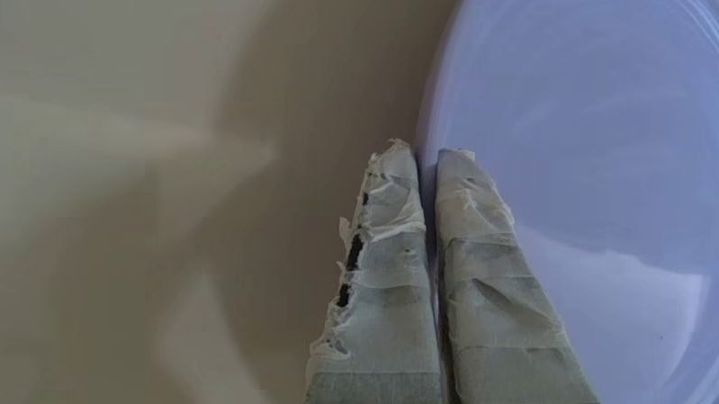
[request] How far away does the lavender plate at column 645, row 176 sit from the point where this was shot? Use a full sentence.
[reply] The depth at the lavender plate at column 645, row 176 is 7 inches.
[request] What distance separates the point at column 540, row 85 from the camera? Use a full sentence.
[reply] The point at column 540, row 85 has a depth from the camera of 7 inches.
[request] Say the depth of the point at column 229, row 73. Use a full sentence.
[reply] Relative to the camera, the point at column 229, row 73 sits at a depth of 6 inches.
[request] At what distance from the camera does the point at column 272, row 154 appear? Use a full sentence.
[reply] The camera is separated from the point at column 272, row 154 by 6 inches.
[request] What's the spatial distance between the point at column 472, row 93 and the lavender plate at column 645, row 176? Use a full sentence.
[reply] The actual distance between the point at column 472, row 93 and the lavender plate at column 645, row 176 is close to 3 inches.
[request] Distance of the point at column 535, row 127 from the lens? Use a full sentence.
[reply] The distance from the camera to the point at column 535, row 127 is 7 inches.
[request] the point at column 617, row 298 vs the point at column 472, row 93, which is further away
Use a full sentence.
[reply] Of the point at column 617, row 298 and the point at column 472, row 93, the one farther from the camera is the point at column 617, row 298.
[request] Give an estimate of the distance between the point at column 229, row 73 and the point at column 535, row 127. Use a full sentence.
[reply] The distance from the point at column 229, row 73 to the point at column 535, row 127 is 3 inches.
